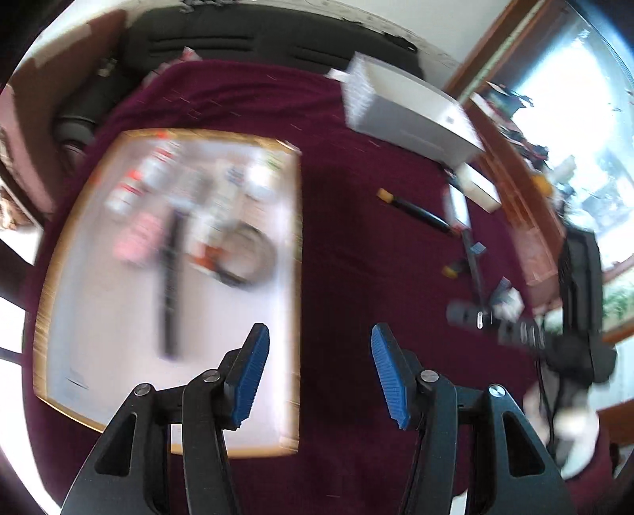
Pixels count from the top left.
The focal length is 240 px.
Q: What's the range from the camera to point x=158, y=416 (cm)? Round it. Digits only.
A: 6
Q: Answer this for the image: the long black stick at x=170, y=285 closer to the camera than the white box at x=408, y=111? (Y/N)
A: Y
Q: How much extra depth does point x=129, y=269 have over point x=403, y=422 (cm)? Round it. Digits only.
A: 12
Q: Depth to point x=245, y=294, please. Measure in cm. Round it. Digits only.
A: 22
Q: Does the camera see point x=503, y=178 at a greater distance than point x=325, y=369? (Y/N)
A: Y
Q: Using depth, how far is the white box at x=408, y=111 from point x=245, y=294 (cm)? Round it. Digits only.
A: 39
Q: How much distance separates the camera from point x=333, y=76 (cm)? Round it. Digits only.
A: 98
